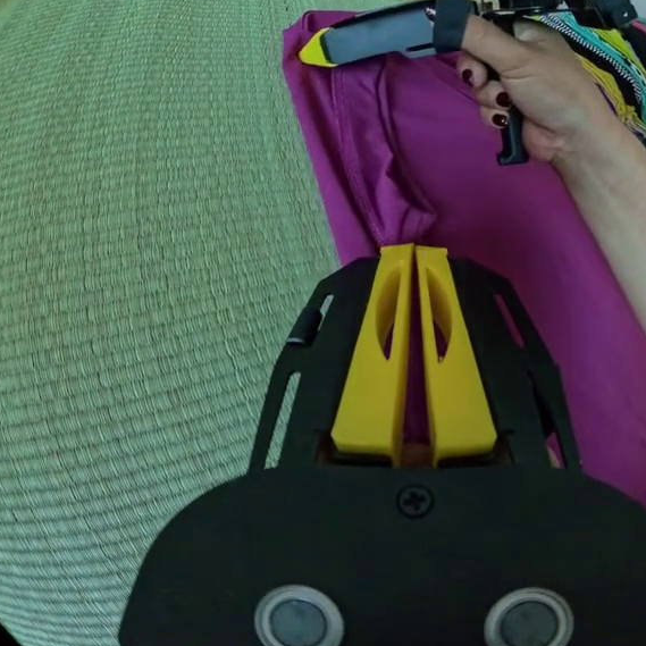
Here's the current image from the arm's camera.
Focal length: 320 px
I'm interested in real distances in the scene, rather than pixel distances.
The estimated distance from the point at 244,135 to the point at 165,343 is 13 cm.
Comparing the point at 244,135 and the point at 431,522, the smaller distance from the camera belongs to the point at 431,522.
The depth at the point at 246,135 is 18 cm.
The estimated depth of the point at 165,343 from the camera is 15 cm.
